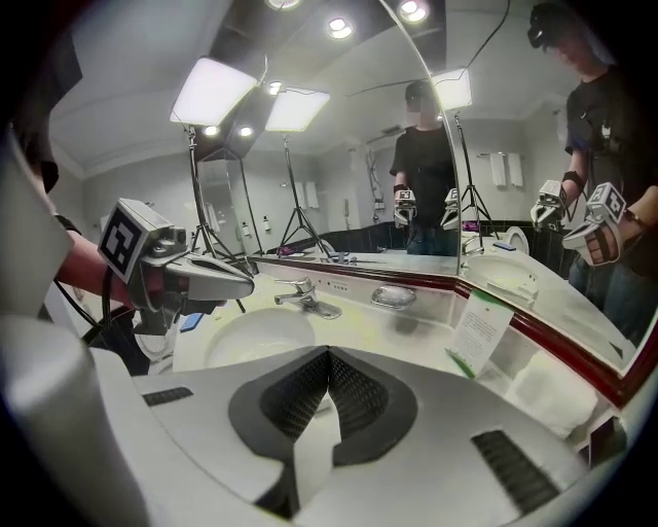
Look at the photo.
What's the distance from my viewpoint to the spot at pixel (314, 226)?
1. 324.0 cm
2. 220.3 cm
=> 2.
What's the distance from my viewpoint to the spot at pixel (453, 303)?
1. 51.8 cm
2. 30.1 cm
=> 2.
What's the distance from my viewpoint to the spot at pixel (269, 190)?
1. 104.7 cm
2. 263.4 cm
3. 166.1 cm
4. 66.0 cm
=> 3.
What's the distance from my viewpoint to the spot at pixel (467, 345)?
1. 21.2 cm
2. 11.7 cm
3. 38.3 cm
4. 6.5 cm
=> 1.
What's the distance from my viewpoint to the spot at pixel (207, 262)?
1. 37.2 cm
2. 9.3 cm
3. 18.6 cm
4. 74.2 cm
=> 3.
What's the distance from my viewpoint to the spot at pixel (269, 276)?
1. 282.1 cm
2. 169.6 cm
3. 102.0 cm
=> 3.
